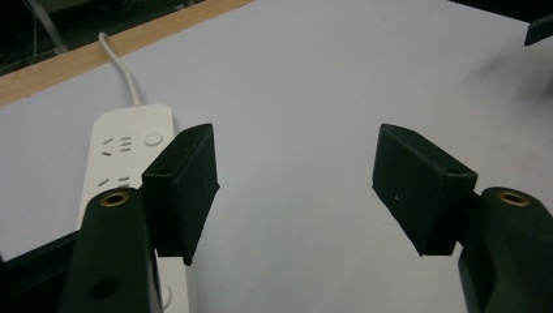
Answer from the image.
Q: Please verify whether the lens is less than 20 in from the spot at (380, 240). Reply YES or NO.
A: YES.
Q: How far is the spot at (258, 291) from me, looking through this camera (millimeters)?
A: Close to 190 mm.
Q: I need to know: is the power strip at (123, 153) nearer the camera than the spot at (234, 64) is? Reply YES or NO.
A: YES.
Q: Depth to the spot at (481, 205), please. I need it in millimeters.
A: Its depth is about 71 mm.
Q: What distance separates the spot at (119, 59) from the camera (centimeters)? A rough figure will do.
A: About 36 cm.
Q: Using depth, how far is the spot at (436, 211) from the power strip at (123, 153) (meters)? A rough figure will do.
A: Looks like 0.22 m.
